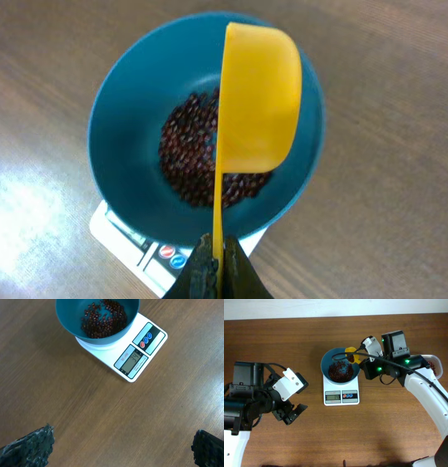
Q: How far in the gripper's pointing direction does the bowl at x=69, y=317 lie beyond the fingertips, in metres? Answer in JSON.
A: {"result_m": 0.287}
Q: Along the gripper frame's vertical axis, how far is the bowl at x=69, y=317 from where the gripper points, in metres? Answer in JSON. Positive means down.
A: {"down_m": -0.055}
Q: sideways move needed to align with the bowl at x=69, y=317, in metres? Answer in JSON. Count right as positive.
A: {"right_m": -0.123}
